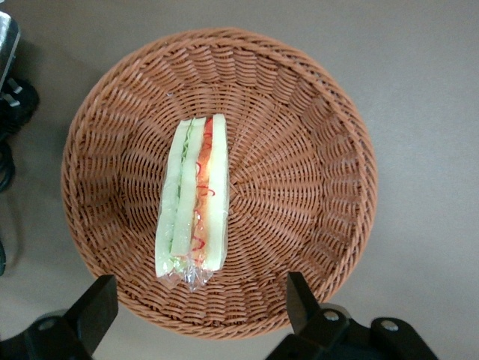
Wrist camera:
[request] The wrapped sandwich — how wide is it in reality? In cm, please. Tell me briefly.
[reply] I'd say 5 centimeters.
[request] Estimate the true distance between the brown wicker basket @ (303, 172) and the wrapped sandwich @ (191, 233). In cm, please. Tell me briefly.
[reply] ~14 centimeters
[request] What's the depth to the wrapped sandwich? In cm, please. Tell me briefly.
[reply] It's 21 centimeters away.
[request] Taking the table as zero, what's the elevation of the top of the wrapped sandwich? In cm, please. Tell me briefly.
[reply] It reaches 13 centimeters.
